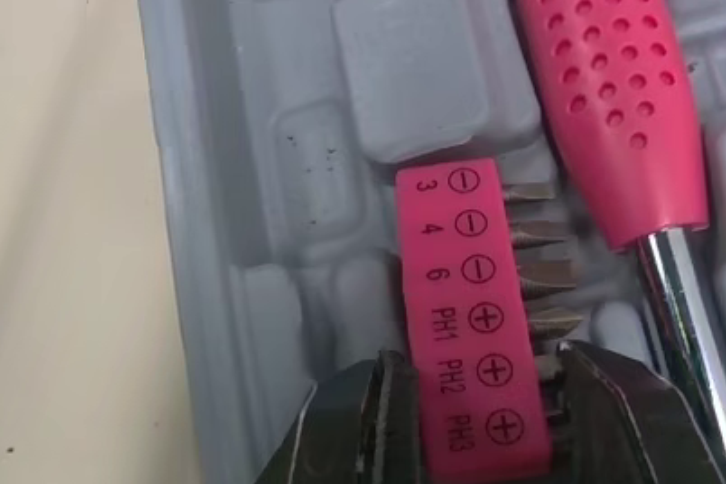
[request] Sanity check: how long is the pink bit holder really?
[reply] 47mm
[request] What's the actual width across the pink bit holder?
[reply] 17mm
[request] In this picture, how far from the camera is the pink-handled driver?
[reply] 105mm
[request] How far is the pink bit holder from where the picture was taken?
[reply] 102mm
